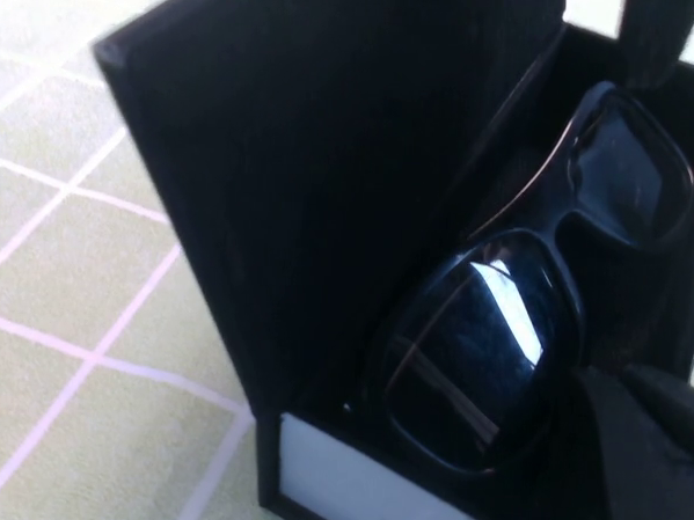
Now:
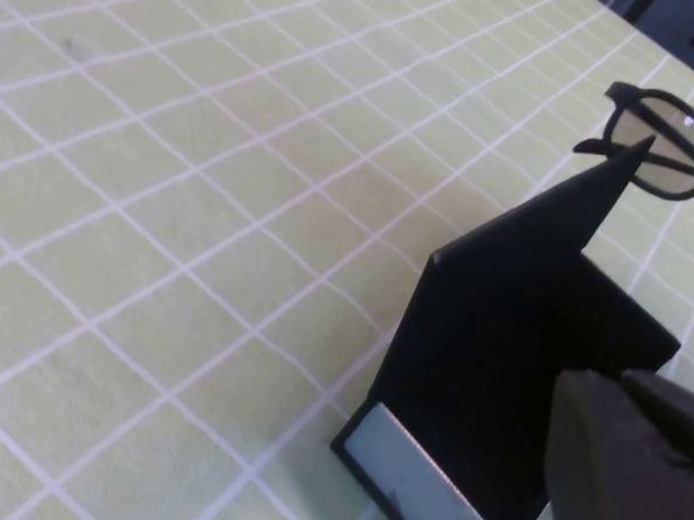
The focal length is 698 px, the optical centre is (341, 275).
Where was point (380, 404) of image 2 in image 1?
[287, 416]
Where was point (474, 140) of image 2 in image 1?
out of view
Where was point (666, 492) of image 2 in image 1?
on the gripper
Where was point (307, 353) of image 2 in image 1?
[193, 356]
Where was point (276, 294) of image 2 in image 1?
[120, 285]
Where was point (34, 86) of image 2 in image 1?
out of view
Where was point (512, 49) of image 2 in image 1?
out of view
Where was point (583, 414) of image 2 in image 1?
on the gripper
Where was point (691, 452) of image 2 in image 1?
on the gripper
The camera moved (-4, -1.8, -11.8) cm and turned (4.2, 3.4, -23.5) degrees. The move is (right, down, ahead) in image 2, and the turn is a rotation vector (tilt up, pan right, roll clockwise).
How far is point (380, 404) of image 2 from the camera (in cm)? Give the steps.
Same point in image 1: (287, 416)
Lens distortion: small
Without the rotation = (287, 416) rotated by (-4.2, -3.4, 23.5) degrees = (181, 427)
Parallax in x = 181 − 380 = -199 px
Pixels from centre = 181 − 341 = -160 px
Depth = (focal length × move right − pixels from centre × move ahead) ÷ parallax = (698 × (-4) − (-160) × (-11.8)) ÷ (-199) = (-2792 − 1888) ÷ (-199) = -4680 ÷ (-199) = 23.5 cm
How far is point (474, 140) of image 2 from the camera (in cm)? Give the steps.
Same point in image 1: out of view, so can't triangulate
Depth by eye ≈ 44.3 cm
